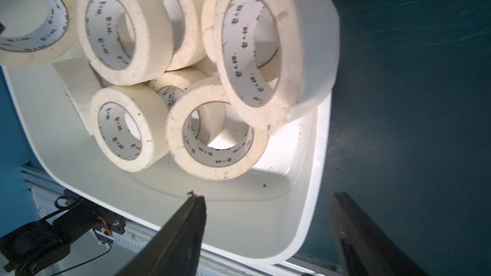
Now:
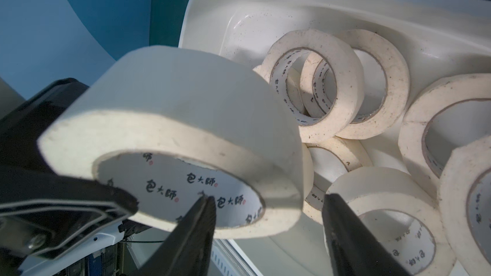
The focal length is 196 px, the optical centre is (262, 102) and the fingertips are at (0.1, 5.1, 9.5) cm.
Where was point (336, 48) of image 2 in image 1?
out of view
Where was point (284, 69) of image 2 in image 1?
[107, 27]
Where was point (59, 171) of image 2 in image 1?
out of view
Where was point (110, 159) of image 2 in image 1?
out of view
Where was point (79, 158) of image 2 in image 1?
out of view
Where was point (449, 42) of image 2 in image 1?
out of view
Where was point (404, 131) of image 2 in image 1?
[204, 40]
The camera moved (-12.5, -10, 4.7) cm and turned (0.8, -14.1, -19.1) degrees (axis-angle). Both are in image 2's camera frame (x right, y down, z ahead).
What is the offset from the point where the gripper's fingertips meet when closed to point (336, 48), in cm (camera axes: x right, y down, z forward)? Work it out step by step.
Match in image 1: out of view, so can't triangulate
Depth ≈ 18.5 cm
Right of the camera ≈ 7.0 cm
Down from the camera ≈ -4.7 cm
Offset = (right, down, depth) − fingertips = (7.0, -4.7, 18.5) − (0.1, 5.1, 9.5) = (6.9, -9.8, 9.0) cm
Would the fingertips close on that exact spot? no
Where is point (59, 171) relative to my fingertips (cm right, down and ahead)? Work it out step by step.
Match in image 1: out of view, so can't triangulate
Depth ≈ 9.1 cm
Right of the camera ≈ -9.4 cm
Down from the camera ≈ 3.0 cm
Offset = (right, down, depth) − fingertips = (-9.4, 3.0, 9.1) − (0.1, 5.1, 9.5) = (-9.5, -2.1, -0.4) cm
Would the fingertips close on that exact spot? no
